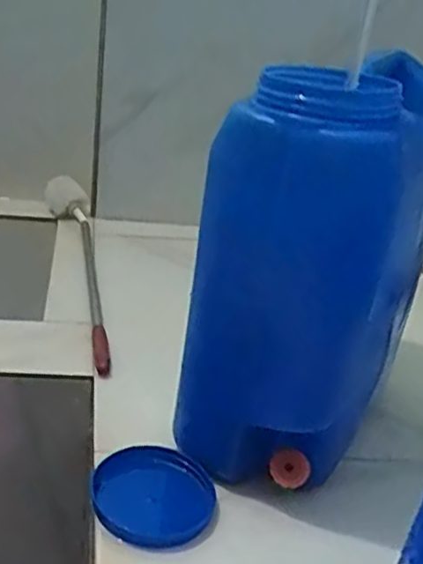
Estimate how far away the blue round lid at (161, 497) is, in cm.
66.2
